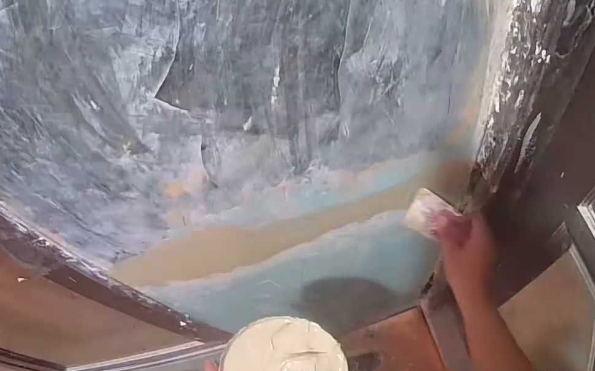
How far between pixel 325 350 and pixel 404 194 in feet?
0.859

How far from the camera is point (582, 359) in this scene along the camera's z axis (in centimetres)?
45.9

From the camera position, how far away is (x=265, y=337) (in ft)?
1.405

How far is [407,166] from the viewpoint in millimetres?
482

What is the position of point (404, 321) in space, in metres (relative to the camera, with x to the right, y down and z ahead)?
(0.410, 0.534, 1.366)

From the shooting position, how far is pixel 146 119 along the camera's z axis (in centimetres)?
30.8

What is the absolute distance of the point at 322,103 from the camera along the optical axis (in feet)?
1.157

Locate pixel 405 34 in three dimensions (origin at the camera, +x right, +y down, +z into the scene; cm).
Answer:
(9.3, -13.2, 30.3)

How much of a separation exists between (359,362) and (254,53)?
1.345 m

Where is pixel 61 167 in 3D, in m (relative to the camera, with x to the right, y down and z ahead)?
(-0.231, -0.017, 0.318)

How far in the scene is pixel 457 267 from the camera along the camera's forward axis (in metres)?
0.500

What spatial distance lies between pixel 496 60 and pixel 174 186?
375mm

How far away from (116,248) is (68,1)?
0.345 meters

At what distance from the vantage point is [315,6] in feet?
0.859

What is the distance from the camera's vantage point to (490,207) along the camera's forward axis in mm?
537

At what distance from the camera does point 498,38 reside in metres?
0.326
